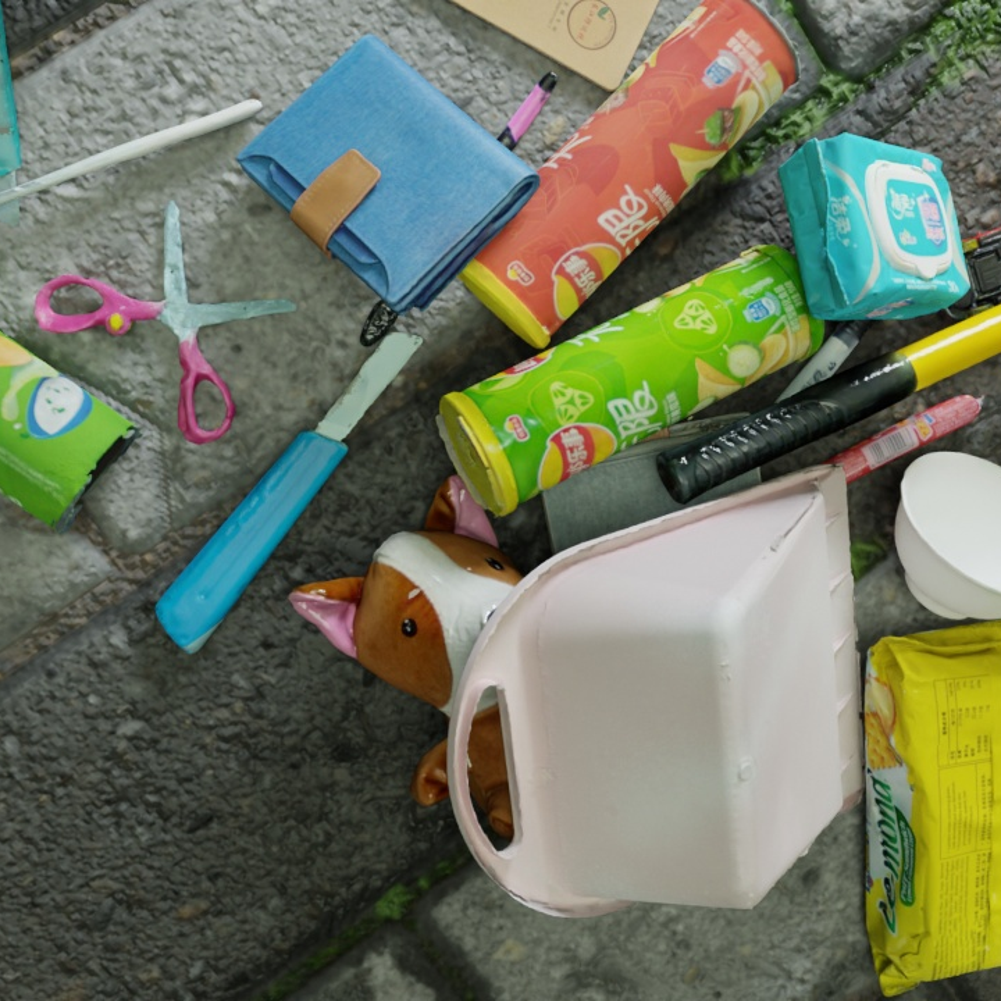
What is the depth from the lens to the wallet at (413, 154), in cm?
67.0
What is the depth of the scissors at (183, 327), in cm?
69.1
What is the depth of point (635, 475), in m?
0.736
